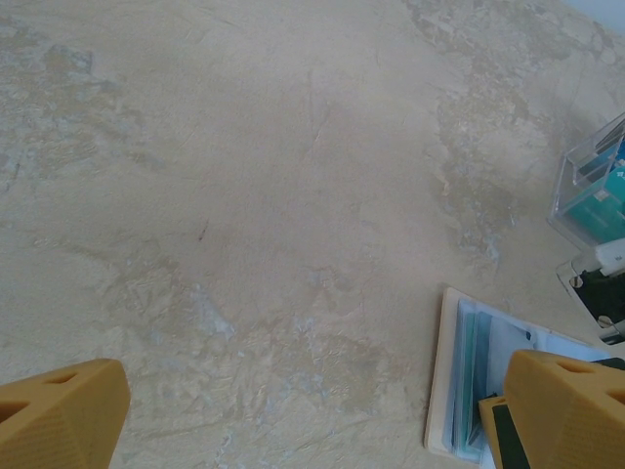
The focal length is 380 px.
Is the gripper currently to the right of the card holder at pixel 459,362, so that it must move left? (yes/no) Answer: no
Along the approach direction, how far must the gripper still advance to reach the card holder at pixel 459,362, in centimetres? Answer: about 11.8 centimetres
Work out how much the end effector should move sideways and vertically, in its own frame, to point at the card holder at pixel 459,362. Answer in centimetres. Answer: right: 9.8 centimetres and down: 11.4 centimetres
